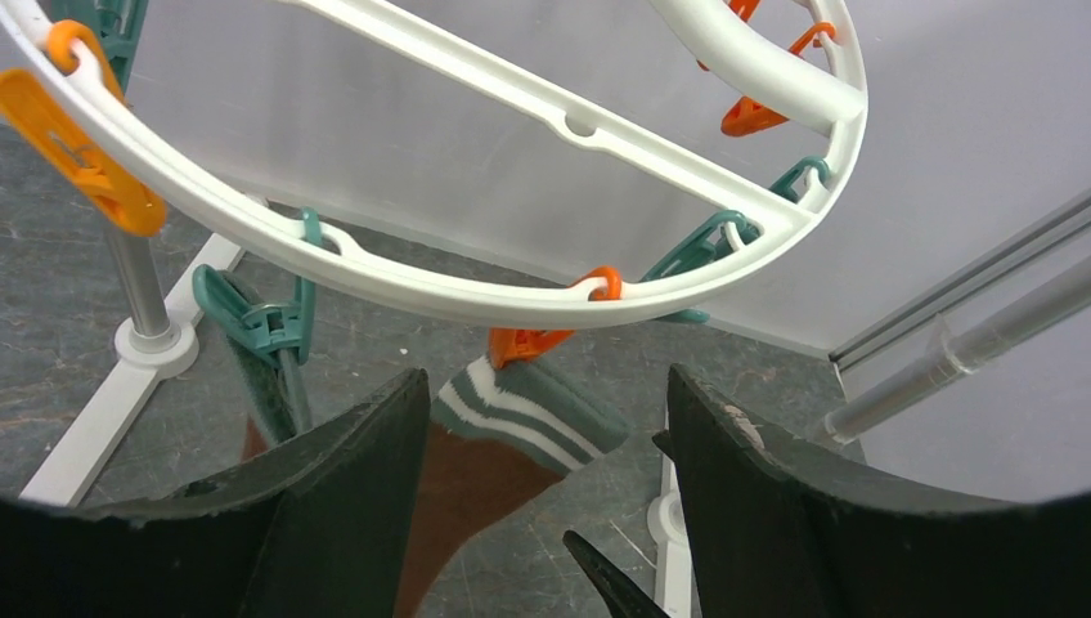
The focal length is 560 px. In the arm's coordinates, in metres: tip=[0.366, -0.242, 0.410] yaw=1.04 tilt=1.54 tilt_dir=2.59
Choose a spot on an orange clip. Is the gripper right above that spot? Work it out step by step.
Orange clip: at (516, 344)
Where the gripper would land: (353, 613)
Error right in the picture ~ 0.004 m
Error up in the picture ~ 0.036 m
Picture right, in the arm's axes = (cos(yaw), sin(yaw)) = (cos(1.04), sin(1.04)) = (0.506, 0.862)
Picture up, in the arm's axes = (-sin(yaw), cos(yaw)) = (-0.862, 0.506)
Move = error right * picture right + error up * picture up = 0.004 * (0.506, 0.862) + 0.036 * (-0.862, 0.506) = (-0.029, 0.022) m
Target = tip + move = (0.366, -0.242) + (-0.029, 0.022) = (0.337, -0.220) m
Length of the move = sqrt((-0.029)**2 + 0.022**2) = 0.036 m
Lined up (within 0.02 m)? 0.036 >= 0.02, so no
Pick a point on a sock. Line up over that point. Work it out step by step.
Sock: at (520, 428)
Where the gripper would land: (353, 613)
Error right in the picture ~ 0.020 m
Error up in the picture ~ 0.022 m
Picture right, in the arm's axes = (cos(yaw), sin(yaw)) = (cos(1.04), sin(1.04)) = (0.506, 0.862)
Picture up, in the arm's axes = (-sin(yaw), cos(yaw)) = (-0.862, 0.506)
Move = error right * picture right + error up * picture up = 0.020 * (0.506, 0.862) + 0.022 * (-0.862, 0.506) = (-0.009, 0.028) m
Target = tip + move = (0.366, -0.242) + (-0.009, 0.028) = (0.357, -0.214) m
Length of the move = sqrt((-0.009)**2 + 0.028**2) = 0.029 m
Lined up before the move (within 0.02 m)? 0.029 >= 0.02, so no
